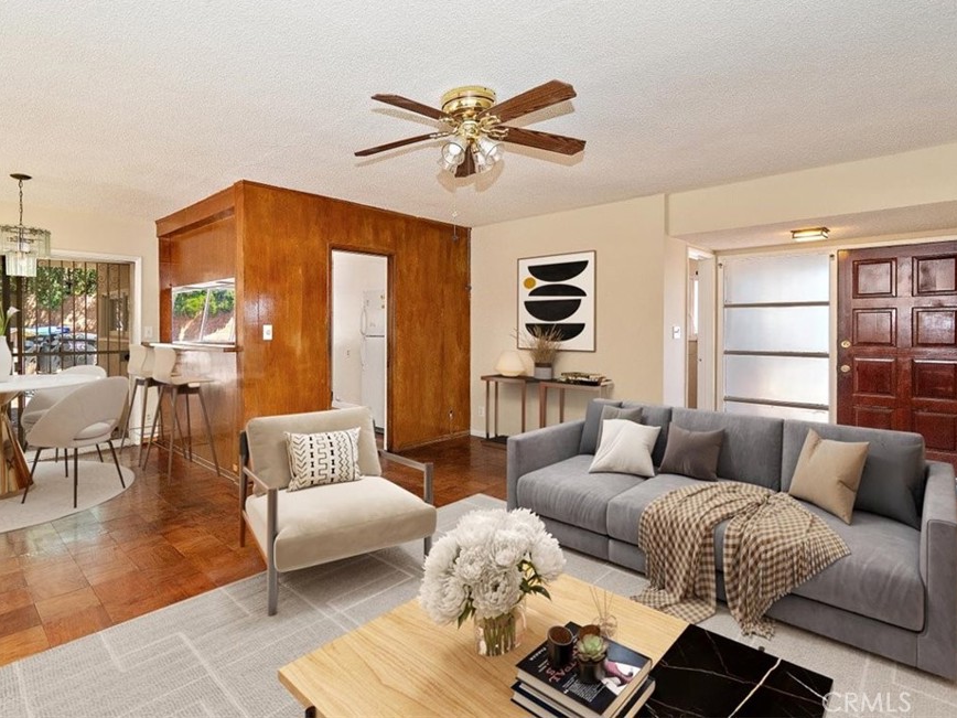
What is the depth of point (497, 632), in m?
1.536
